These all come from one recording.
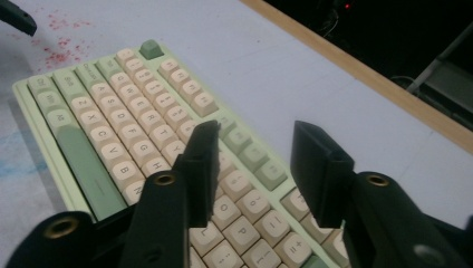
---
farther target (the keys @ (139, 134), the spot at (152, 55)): the spot at (152, 55)
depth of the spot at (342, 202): 7.7 cm
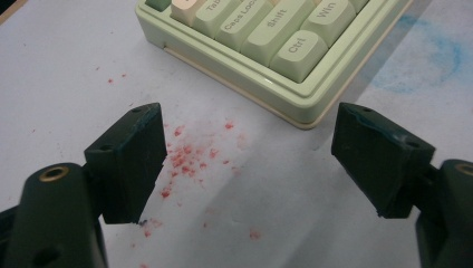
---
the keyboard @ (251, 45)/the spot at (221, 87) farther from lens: the spot at (221, 87)
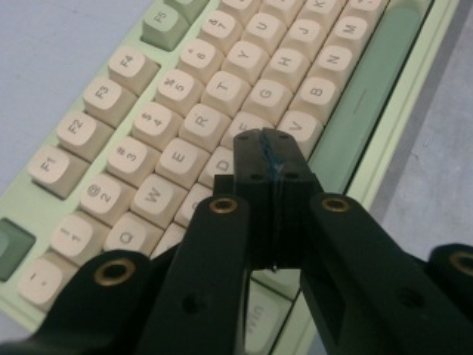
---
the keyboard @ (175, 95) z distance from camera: 14.1 cm
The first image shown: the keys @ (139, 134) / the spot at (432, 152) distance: 32.3 cm
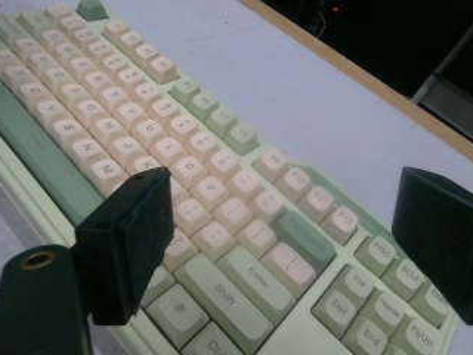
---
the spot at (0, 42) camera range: 22.6 cm
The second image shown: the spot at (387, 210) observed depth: 7.7 cm
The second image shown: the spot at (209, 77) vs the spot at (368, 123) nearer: the spot at (368, 123)
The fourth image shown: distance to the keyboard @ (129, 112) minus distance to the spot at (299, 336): 6.2 cm
